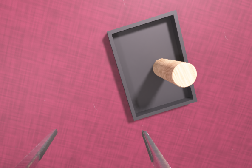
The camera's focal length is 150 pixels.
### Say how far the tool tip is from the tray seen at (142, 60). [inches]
The distance separating the tray seen at (142, 60) from the fingertips is 7.8 in.

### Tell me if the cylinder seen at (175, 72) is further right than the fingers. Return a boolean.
true

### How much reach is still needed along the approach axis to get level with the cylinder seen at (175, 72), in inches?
In the gripper's forward direction, the gap from the tips to the cylinder seen at (175, 72) measures 3.5 in.

